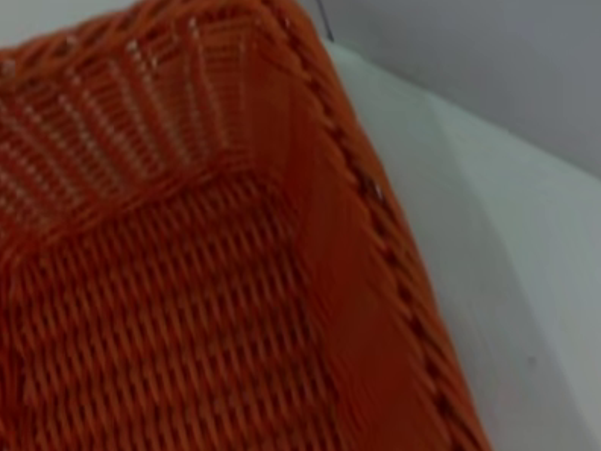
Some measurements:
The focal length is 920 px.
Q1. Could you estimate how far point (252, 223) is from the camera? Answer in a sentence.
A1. It's about 43.4 centimetres away.

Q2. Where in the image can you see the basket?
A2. (173, 343)

